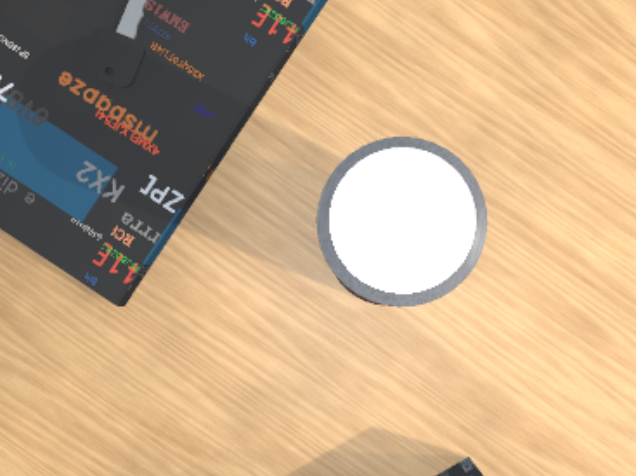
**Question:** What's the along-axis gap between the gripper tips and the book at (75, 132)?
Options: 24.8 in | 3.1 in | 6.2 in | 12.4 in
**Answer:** 12.4 in

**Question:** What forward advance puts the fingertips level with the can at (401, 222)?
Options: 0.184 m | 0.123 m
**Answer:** 0.184 m

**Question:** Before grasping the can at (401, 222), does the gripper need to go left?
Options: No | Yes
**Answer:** No

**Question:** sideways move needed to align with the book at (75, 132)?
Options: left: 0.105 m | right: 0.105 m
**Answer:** left: 0.105 m

